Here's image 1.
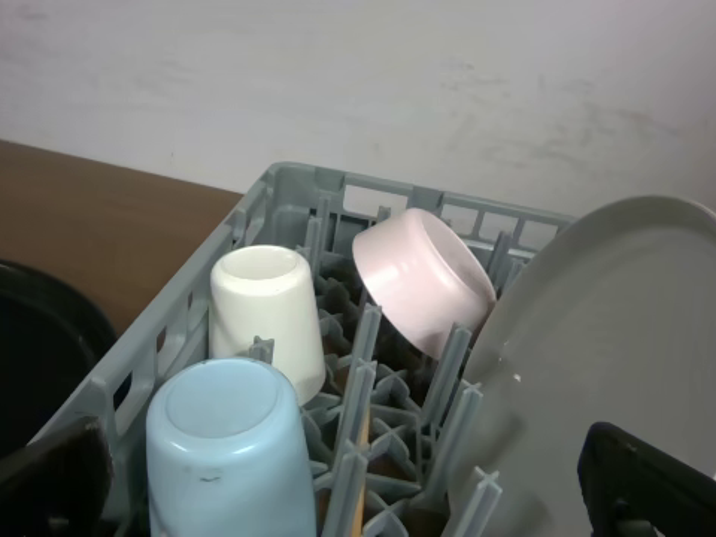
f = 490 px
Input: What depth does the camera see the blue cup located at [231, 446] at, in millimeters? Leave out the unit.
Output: 162
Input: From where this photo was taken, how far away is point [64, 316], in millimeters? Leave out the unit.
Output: 348
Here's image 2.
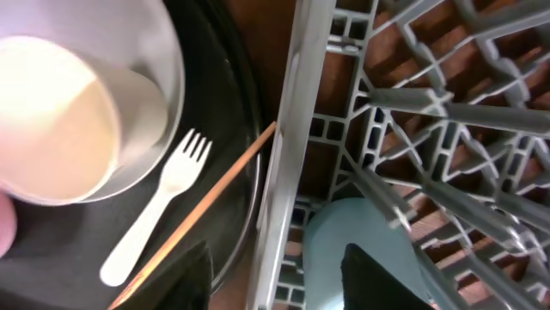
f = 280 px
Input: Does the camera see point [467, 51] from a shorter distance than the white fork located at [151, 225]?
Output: Yes
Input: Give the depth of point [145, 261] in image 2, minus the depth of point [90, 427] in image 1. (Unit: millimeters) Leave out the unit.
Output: 149
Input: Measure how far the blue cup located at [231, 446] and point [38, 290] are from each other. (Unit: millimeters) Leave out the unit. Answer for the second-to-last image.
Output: 289
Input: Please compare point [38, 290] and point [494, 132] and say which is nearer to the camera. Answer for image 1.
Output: point [38, 290]
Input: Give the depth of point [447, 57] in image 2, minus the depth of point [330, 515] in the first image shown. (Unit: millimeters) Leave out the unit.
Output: -64
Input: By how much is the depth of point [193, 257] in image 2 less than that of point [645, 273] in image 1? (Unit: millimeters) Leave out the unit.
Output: 152
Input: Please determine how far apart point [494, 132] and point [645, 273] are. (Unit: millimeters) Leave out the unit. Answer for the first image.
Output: 365
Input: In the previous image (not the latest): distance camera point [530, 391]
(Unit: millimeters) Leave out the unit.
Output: 283
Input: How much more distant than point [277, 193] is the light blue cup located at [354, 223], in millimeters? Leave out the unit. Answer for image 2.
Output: 43
